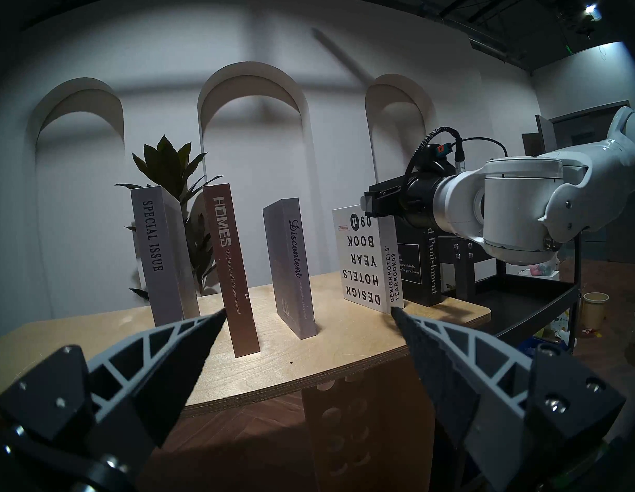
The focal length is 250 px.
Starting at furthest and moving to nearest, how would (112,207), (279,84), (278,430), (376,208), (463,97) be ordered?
(463,97), (279,84), (112,207), (278,430), (376,208)

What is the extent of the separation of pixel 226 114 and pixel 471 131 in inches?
92.34

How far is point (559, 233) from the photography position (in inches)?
7.62

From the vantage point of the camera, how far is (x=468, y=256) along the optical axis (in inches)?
19.60

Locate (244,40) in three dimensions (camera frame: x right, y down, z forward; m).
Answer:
(-0.534, -1.517, 1.659)

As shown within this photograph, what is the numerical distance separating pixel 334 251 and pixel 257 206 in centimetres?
67.8

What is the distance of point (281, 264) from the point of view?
47.4cm

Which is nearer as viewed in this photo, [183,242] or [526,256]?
[526,256]

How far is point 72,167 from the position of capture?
4.749ft

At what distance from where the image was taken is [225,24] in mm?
1602

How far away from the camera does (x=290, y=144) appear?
6.505ft

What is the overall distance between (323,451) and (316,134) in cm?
186.8

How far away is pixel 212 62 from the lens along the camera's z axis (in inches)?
62.70

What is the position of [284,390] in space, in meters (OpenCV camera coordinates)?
(-0.042, 0.185, 0.310)

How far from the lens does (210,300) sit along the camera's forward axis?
0.758m

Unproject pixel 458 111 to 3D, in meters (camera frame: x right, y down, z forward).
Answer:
(1.417, -1.343, 2.341)

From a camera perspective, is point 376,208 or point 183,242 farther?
point 183,242

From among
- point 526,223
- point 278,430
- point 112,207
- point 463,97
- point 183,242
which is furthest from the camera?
point 463,97

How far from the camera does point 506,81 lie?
9.765ft

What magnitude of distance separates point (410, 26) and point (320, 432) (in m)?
3.222

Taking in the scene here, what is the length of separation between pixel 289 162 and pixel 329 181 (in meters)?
0.368

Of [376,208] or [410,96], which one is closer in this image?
[376,208]

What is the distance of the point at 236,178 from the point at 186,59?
906 millimetres
